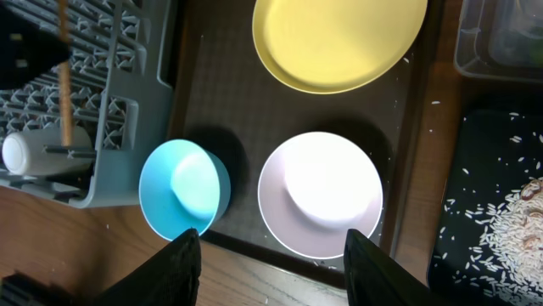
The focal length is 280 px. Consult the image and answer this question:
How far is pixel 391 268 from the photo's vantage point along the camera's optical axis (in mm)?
68

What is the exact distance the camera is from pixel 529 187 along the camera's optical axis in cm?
23.5

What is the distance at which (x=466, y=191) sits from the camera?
255 mm

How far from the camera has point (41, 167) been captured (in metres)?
0.36

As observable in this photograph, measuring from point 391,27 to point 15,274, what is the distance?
73.5cm

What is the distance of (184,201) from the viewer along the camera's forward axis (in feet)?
1.23

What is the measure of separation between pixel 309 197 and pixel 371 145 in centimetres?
8.7

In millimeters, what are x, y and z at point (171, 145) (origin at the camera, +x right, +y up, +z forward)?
(-118, 7, 333)

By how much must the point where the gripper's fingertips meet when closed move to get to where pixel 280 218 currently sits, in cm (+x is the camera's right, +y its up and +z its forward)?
(1.2, -3.7, 20.0)

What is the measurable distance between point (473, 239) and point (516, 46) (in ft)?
0.58

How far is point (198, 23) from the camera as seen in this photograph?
0.38 metres

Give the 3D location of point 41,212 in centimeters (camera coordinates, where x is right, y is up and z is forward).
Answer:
(-41.3, -10.9, 49.5)

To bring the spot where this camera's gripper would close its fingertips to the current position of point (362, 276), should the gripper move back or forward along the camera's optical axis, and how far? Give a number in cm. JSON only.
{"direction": "back", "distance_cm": 2.1}

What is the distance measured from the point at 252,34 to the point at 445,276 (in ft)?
1.11

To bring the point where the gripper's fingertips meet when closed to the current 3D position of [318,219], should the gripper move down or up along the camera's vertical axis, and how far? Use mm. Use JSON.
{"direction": "down", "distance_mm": 39}

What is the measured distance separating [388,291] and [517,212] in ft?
0.86

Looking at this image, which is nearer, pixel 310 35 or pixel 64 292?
pixel 310 35

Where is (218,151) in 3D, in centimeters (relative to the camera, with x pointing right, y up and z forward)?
(-6.6, 0.0, 36.0)

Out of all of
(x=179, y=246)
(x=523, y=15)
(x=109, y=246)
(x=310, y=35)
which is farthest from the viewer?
(x=109, y=246)

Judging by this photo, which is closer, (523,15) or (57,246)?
(523,15)

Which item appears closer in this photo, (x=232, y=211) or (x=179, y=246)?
(x=179, y=246)

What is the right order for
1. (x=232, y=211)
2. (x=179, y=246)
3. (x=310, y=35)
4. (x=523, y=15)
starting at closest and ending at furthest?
(x=179, y=246), (x=523, y=15), (x=310, y=35), (x=232, y=211)

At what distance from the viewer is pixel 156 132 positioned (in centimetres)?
37.4

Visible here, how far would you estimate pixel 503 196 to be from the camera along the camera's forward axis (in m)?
0.24

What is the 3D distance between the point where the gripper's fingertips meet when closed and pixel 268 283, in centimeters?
26.0

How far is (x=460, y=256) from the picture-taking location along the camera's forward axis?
0.25 meters

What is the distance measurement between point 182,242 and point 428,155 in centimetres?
26.1
